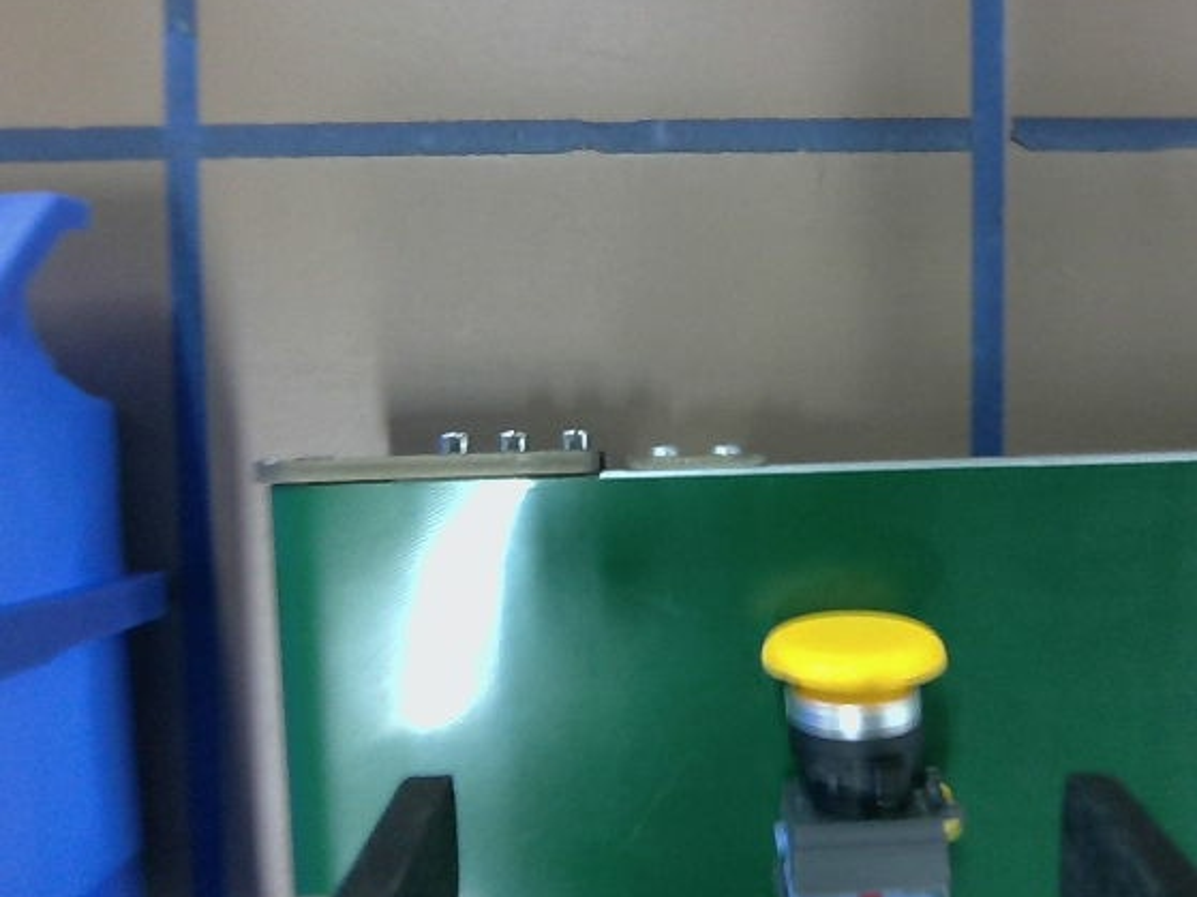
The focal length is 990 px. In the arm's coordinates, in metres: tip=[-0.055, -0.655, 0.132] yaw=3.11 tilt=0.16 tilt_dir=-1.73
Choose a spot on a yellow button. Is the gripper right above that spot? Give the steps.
Yellow button: at (849, 654)
Going straight down, the gripper lands at: (740, 695)
Gap right in the picture ≈ 0.025 m
Gap up in the picture ≈ 0.011 m
Picture right, in the arm's axes = (cos(yaw), sin(yaw)) = (cos(3.11), sin(3.11)) = (-1.000, 0.032)
Picture up, in the arm's axes = (-sin(yaw), cos(yaw)) = (-0.032, -1.000)
Move = gap right × picture right + gap up × picture up = 0.025 × (-1.000, 0.032) + 0.011 × (-0.032, -1.000) = (-0.025, -0.010) m
New position = tip + move = (-0.055, -0.655) + (-0.025, -0.010) = (-0.080, -0.665) m
Length of the move = √((-0.025)² + (-0.010)²) = 0.027 m
Lined up (within 0.02 m)? 0.027 ≥ 0.02, so no
